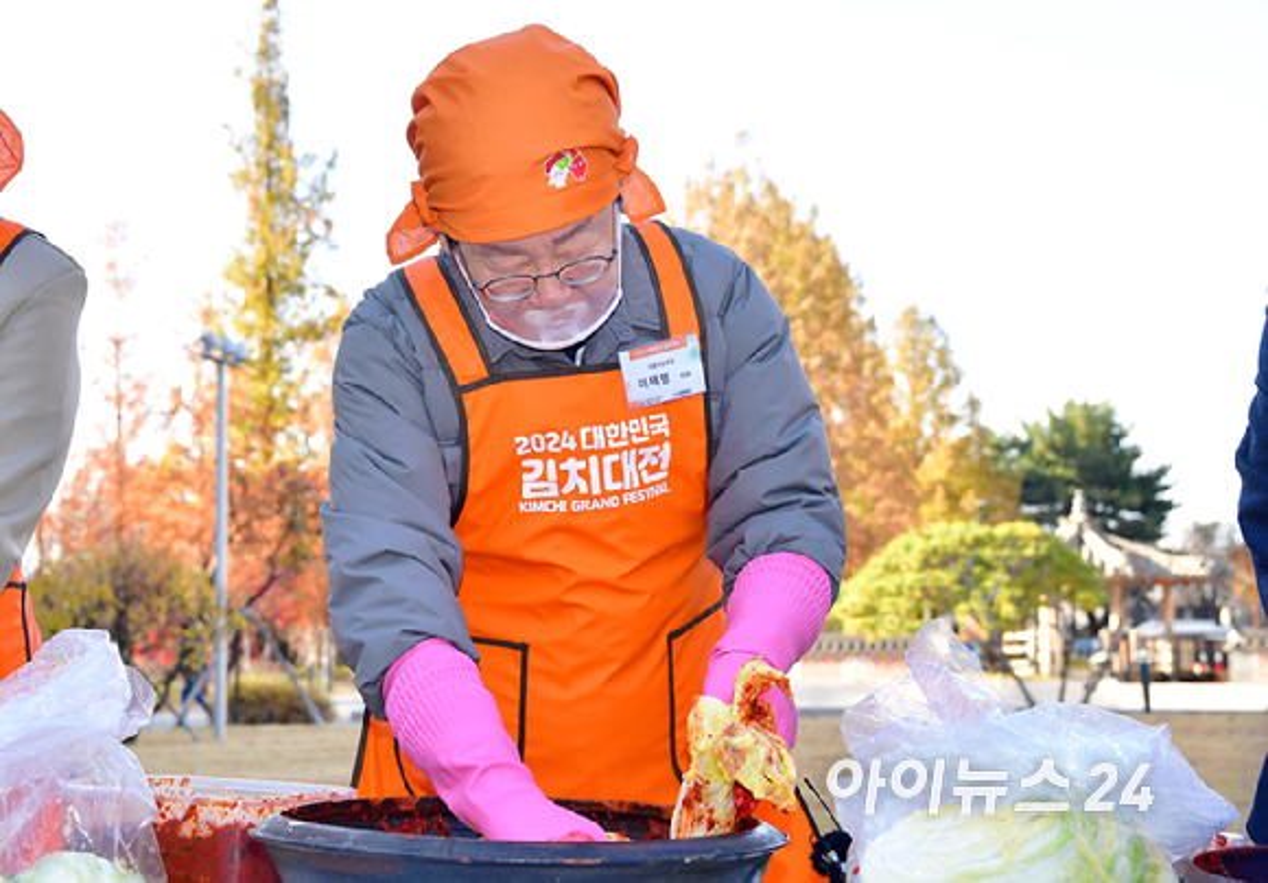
Question: how wide the name tag badge is?
Answer: 0.08 m

Question: Estimate depth: the white face mask located at (x=560, y=318).
Answer: 2.08 m

Question: How broad is the gray quilted jacket?
Answer: 0.52 m

Question: depth from camera for the eyeglasses
Answer: 2.05 m

Question: Give me the depth of the name tag badge.
Answer: 2.09 m

